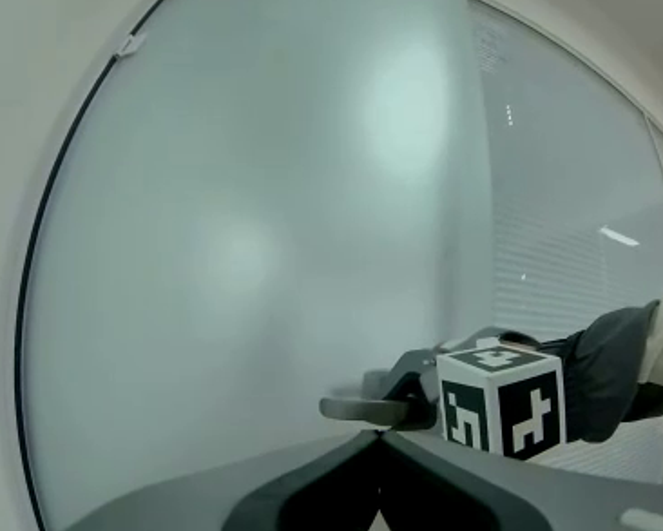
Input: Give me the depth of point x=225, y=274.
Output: The image puts point x=225, y=274 at a depth of 46.2 centimetres.
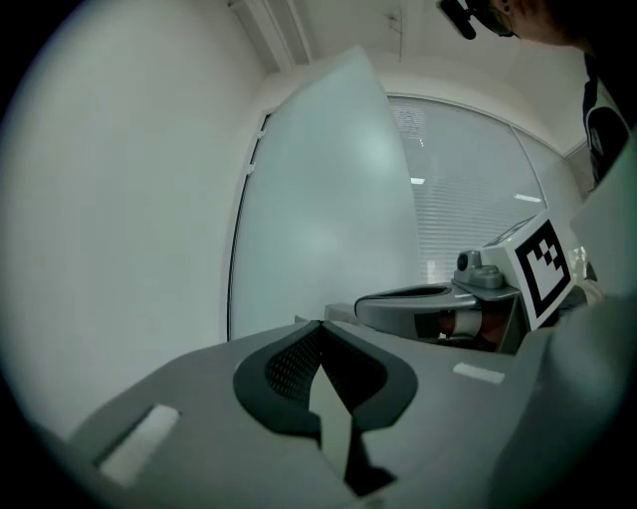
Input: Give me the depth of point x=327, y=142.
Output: The image puts point x=327, y=142 at a depth of 75.8 centimetres.
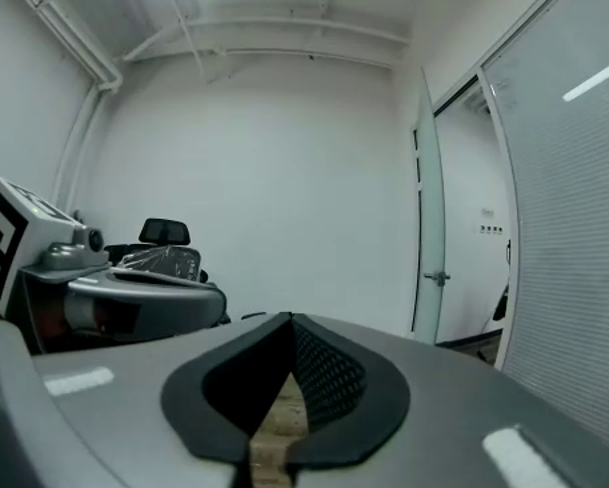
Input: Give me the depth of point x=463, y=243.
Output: The image puts point x=463, y=243 at a depth of 148.3 centimetres.
